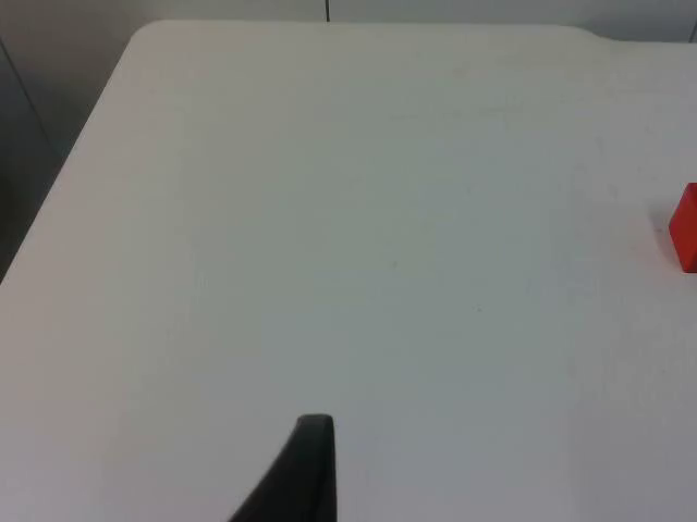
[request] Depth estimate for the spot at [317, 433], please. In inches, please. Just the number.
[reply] 5.3
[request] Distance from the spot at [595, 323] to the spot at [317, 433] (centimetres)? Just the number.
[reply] 39.4
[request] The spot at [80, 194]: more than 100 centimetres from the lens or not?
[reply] no
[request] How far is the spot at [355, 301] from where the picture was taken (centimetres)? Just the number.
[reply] 50.2
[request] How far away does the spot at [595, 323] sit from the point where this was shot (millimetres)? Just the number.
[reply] 485
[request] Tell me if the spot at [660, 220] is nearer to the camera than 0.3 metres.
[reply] no
